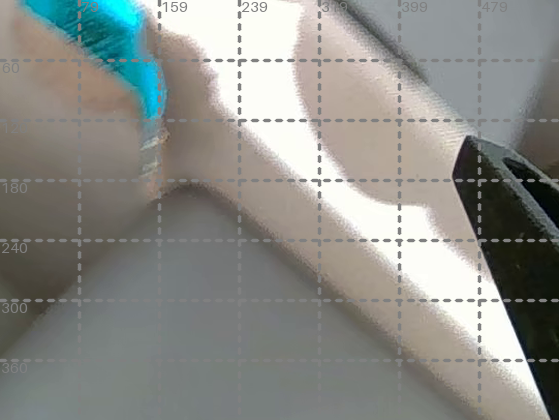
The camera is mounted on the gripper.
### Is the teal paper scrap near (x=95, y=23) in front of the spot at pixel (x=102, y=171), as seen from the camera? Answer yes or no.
yes

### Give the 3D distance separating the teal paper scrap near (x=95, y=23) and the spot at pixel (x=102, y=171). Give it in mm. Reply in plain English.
Estimated: 101 mm.

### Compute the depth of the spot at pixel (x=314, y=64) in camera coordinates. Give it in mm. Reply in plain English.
About 271 mm from the camera.

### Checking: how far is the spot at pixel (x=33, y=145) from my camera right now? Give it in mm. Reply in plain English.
395 mm.

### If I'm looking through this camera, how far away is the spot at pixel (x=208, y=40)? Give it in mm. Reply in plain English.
Roughly 285 mm from the viewpoint.

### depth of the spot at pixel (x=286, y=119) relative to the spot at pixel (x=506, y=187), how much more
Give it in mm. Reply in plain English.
174 mm farther.

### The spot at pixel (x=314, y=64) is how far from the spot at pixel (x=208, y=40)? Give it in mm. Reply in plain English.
The distance is about 48 mm.

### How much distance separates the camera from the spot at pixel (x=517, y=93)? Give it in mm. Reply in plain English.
Around 474 mm.

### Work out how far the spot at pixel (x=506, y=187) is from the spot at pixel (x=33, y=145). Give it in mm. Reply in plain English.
About 334 mm.

